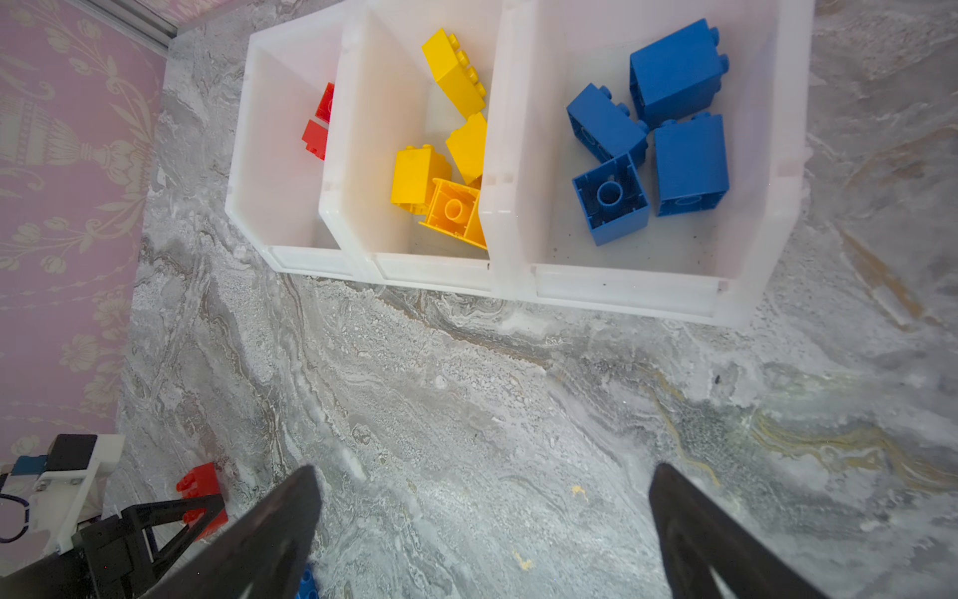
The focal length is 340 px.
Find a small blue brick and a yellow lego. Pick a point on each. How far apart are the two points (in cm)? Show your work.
Small blue brick: at (690, 144), depth ≈ 17.6 cm
Yellow lego: at (457, 78), depth ≈ 23.2 cm
Difference across the image ≈ 14.2 cm
Depth difference = 23.2 - 17.6 = 5.6 cm
Distance = √(difference across the image² + depth difference²) = √(14.2² + 5.6²) = 15.3 cm
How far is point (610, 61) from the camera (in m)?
0.228
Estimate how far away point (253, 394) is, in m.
0.362
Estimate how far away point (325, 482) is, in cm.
30.9
